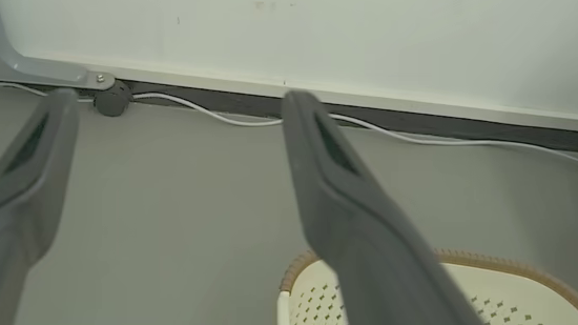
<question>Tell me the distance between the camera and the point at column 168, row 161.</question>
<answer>About 68.6cm.</answer>
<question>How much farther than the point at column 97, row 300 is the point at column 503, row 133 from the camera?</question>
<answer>About 31.2cm.</answer>
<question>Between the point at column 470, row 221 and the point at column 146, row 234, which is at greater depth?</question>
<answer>The point at column 470, row 221.</answer>
